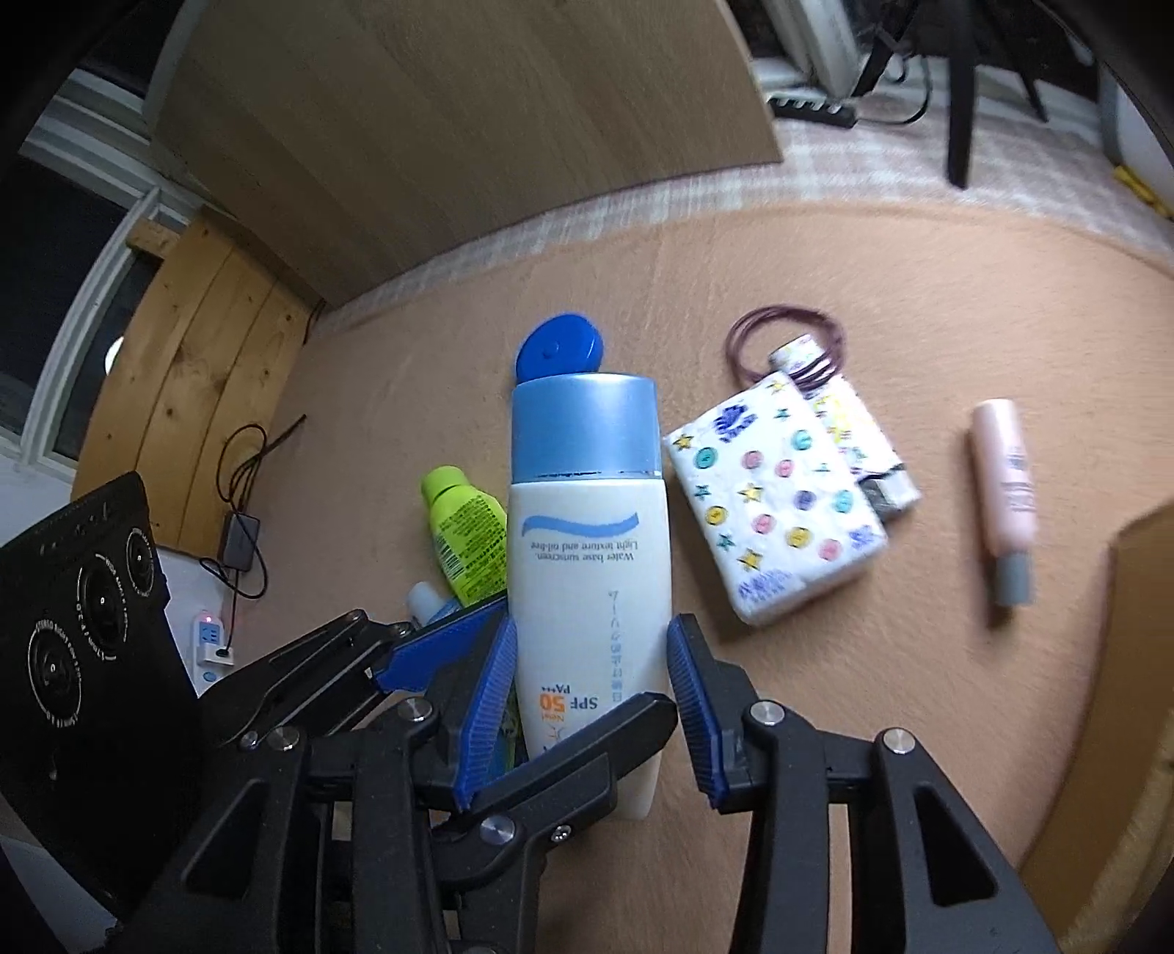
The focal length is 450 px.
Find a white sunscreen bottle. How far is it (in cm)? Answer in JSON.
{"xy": [587, 514], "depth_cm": 10.6}
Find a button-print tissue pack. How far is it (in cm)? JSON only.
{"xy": [771, 505], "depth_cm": 13.5}
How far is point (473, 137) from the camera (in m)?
0.239
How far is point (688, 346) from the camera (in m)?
0.200
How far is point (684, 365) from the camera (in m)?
0.198
